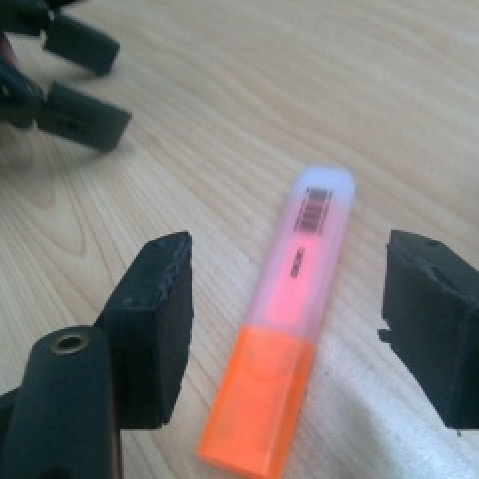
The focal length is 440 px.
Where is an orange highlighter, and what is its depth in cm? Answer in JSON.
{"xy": [248, 432], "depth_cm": 12.3}
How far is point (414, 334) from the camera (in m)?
0.088
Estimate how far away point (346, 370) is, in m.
0.141
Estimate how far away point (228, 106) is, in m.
0.242
